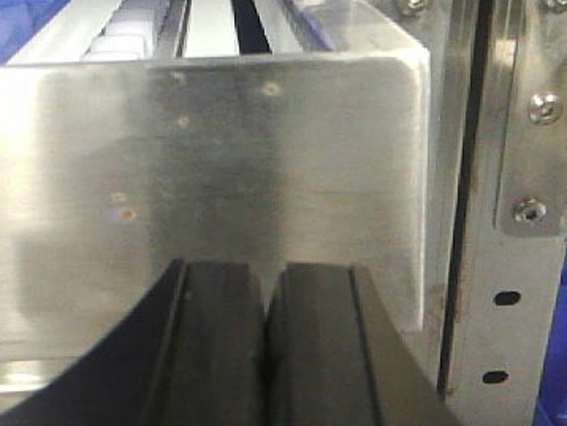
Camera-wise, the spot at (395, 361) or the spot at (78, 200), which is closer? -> the spot at (395, 361)
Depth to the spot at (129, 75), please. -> 6.5 in
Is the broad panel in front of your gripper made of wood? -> No, it's shiny metal.
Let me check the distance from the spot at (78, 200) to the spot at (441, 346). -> 9.4 in
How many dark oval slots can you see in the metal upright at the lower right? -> Two.
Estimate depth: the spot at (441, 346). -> 14.6 in
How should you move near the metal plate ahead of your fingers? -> Slowly, without bumping or scraping it.
